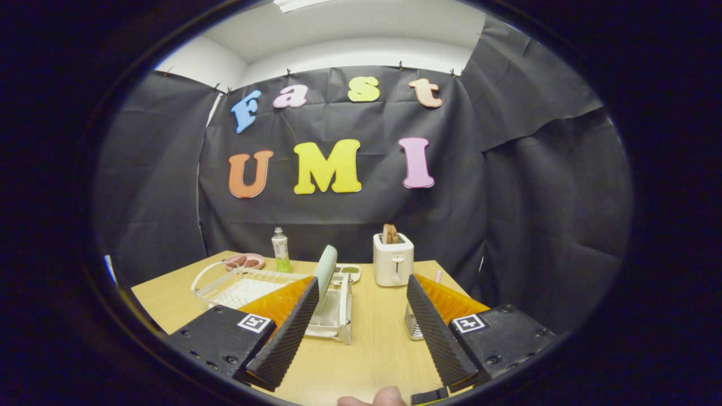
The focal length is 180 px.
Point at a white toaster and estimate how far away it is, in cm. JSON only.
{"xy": [392, 254], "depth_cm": 54.1}
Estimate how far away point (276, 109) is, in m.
0.815
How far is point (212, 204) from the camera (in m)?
0.815
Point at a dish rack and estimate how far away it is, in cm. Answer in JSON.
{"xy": [244, 283], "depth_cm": 46.6}
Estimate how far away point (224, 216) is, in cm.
83.1
